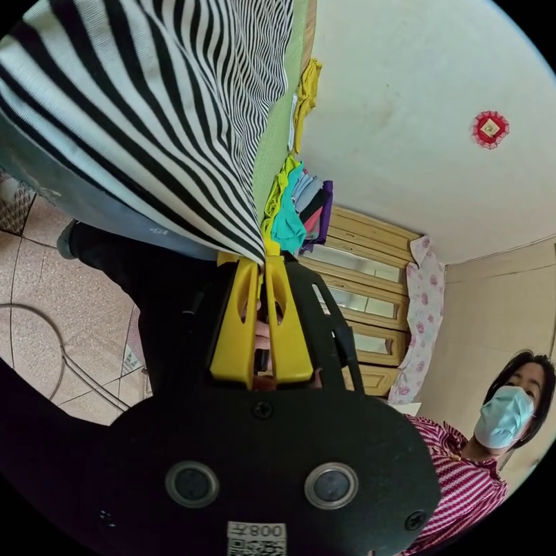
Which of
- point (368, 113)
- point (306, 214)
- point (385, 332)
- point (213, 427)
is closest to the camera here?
point (213, 427)

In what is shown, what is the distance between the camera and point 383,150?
1347 mm

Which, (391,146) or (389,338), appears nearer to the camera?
(391,146)

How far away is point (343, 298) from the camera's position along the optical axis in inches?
91.86

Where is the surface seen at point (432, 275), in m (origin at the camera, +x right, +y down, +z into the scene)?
(2.225, 0.002, 2.294)

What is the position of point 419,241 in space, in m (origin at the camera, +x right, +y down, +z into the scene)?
(2.045, -0.483, 2.332)

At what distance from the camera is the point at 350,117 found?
111.7 centimetres

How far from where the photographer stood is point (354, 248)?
2.362 m

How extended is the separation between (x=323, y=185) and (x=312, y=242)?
639 millimetres

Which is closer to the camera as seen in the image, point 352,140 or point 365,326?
point 352,140

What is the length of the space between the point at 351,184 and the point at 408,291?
154.2 centimetres

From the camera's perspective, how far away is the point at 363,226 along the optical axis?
2.393 m

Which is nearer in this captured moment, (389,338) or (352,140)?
(352,140)

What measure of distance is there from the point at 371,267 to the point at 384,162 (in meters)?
1.327

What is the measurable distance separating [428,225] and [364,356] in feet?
6.415

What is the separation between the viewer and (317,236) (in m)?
2.010

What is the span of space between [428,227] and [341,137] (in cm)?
188.6

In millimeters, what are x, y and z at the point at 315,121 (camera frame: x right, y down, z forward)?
(334, -1276, 1263)

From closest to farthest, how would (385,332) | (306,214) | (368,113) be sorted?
(368,113) < (306,214) < (385,332)

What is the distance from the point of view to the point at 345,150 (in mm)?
1495

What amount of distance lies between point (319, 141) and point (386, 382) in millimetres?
2845

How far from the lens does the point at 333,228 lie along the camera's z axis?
237.5 centimetres

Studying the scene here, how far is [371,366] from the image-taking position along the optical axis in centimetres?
211.9
